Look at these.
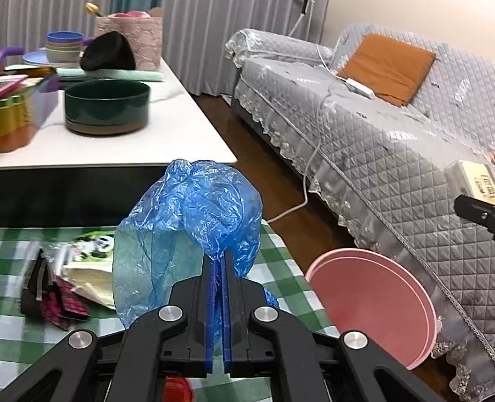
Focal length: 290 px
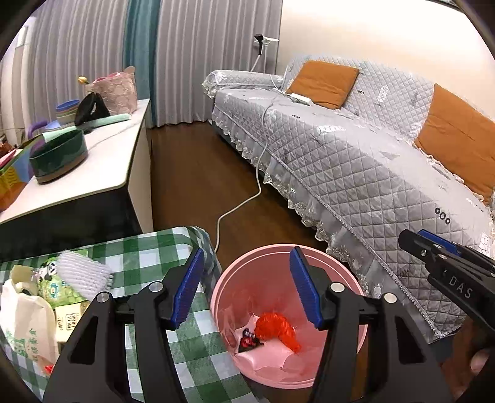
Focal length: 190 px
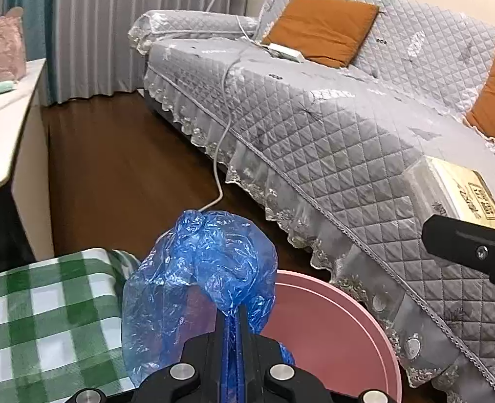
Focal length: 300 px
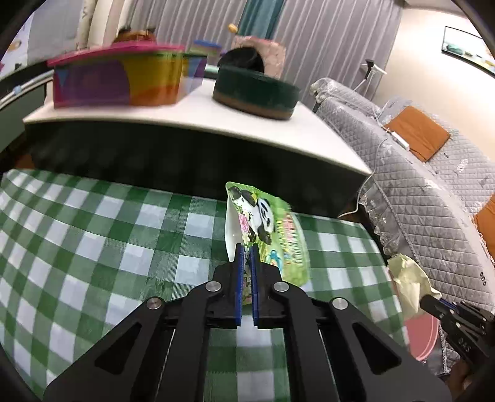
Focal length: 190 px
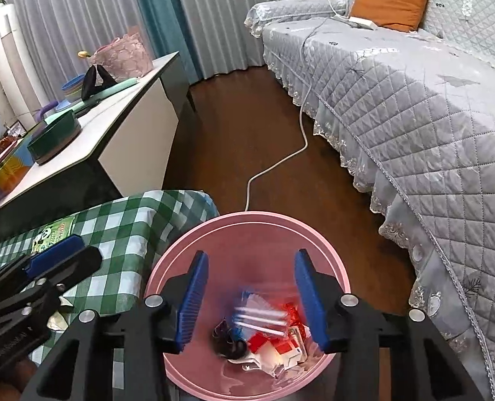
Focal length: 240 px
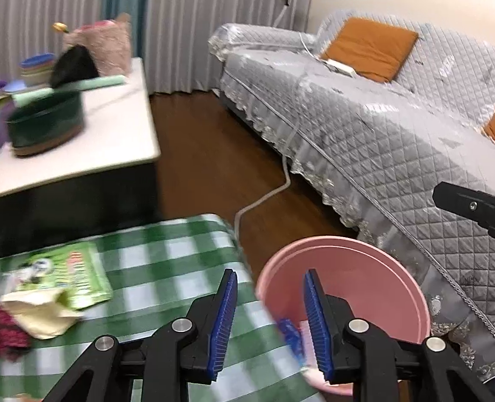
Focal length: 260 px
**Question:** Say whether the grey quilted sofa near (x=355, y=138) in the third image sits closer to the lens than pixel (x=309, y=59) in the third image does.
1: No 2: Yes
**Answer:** 2

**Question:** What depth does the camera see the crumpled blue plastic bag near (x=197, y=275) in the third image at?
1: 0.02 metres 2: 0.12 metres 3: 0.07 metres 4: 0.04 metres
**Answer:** 2

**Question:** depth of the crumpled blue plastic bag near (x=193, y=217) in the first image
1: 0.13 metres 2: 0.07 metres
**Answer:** 1

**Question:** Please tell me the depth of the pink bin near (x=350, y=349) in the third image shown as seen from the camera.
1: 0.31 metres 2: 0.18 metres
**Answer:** 1

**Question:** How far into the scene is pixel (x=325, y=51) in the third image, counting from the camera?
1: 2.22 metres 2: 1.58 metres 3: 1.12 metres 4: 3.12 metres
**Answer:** 3

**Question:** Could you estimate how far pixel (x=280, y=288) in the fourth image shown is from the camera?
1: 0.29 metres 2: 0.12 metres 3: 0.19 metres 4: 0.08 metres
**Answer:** 4

